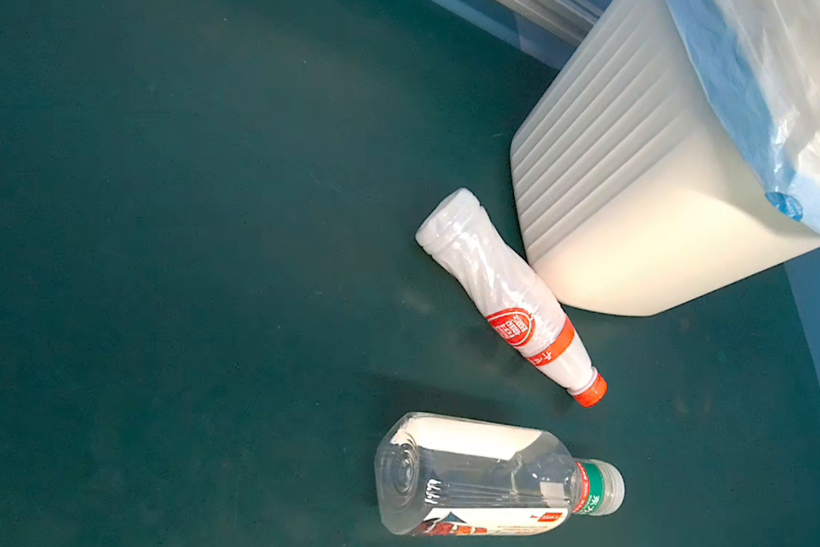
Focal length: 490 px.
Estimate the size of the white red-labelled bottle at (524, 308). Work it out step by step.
Actual span: about 20.4 cm
Edges: (436, 208), (602, 396)
Span in the image = sqrt((602 - 436)^2 + (396 - 208)^2) = 251 px
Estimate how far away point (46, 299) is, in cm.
26.3
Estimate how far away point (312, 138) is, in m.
0.381
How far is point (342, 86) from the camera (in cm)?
41.1
